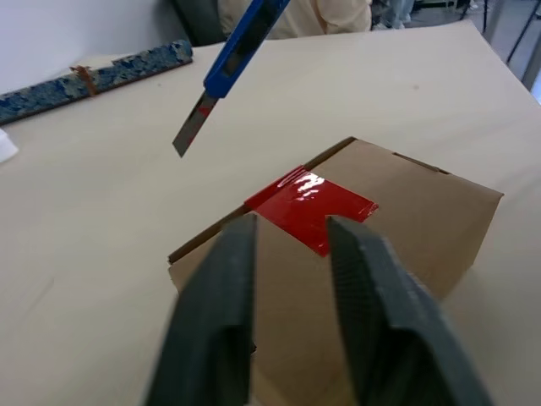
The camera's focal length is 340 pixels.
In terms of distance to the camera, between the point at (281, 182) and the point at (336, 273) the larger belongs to the point at (281, 182).
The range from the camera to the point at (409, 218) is 15.6 centimetres.
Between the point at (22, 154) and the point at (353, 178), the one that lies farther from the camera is the point at (22, 154).
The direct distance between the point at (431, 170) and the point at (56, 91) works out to 57.8 centimetres.
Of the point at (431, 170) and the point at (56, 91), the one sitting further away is the point at (56, 91).
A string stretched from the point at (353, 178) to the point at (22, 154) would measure 45.1 centimetres.
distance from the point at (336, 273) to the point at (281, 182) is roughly 10.6 centimetres
